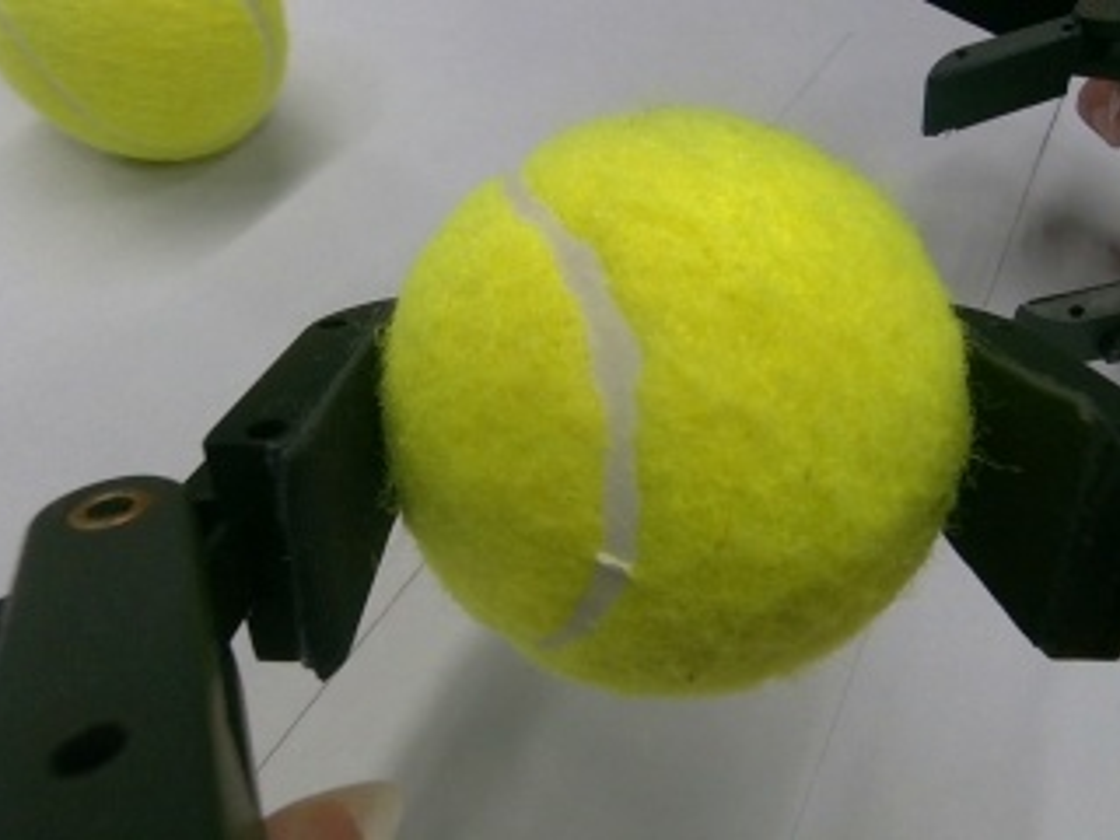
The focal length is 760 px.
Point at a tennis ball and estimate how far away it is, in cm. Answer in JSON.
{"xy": [677, 404], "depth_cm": 7.3}
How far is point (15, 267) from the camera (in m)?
0.177
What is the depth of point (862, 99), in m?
0.303
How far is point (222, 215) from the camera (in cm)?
19.9
